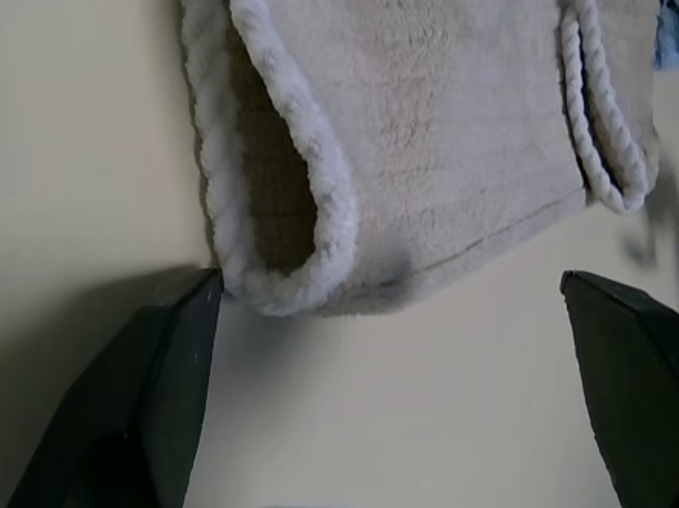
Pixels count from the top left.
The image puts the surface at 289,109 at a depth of 123 mm.
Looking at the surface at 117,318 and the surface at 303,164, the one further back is the surface at 303,164.
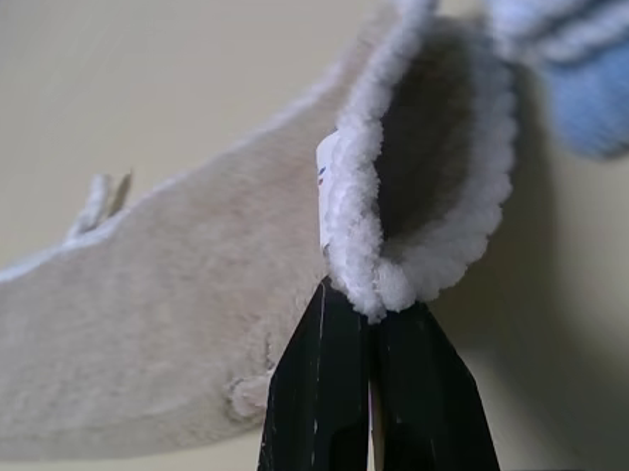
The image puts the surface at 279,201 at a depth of 191 mm.
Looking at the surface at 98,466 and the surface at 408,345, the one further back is the surface at 98,466.
